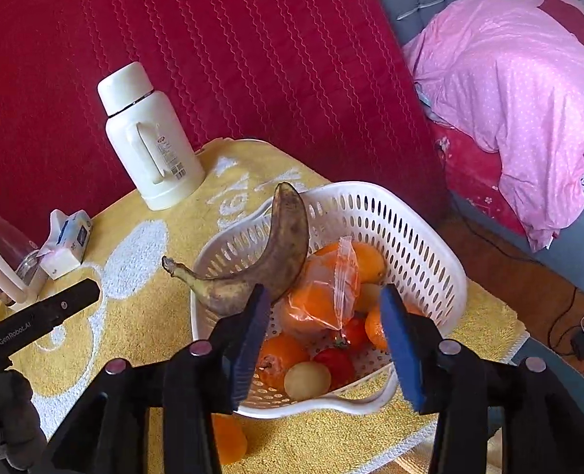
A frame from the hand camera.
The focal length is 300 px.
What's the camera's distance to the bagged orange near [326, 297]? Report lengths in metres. 0.183 metres
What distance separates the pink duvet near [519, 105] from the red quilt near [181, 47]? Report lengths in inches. 41.6 inches
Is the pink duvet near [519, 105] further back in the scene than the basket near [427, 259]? yes
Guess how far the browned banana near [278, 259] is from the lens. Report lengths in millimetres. 199 millimetres
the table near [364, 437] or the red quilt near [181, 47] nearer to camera the table
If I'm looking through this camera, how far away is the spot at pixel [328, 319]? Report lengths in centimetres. 17.6 centimetres
